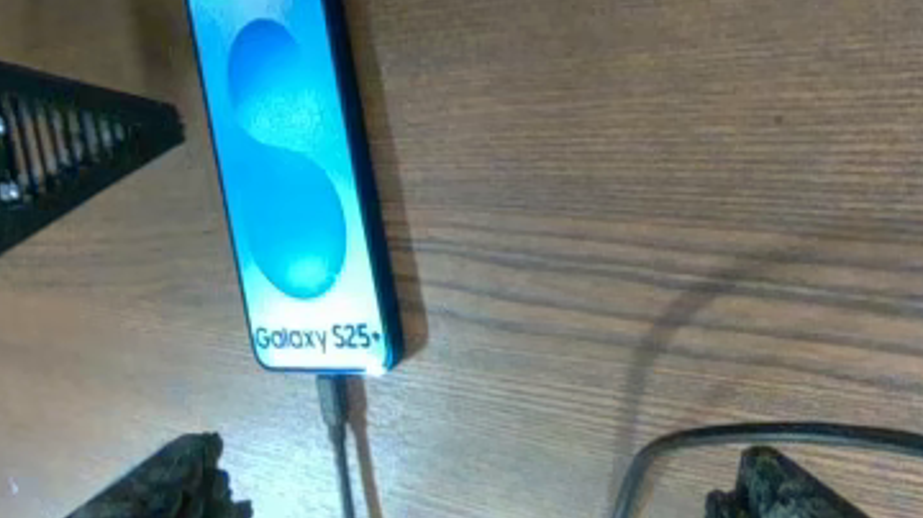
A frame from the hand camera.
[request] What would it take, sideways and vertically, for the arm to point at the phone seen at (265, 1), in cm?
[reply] left by 8.0 centimeters, up by 0.4 centimeters
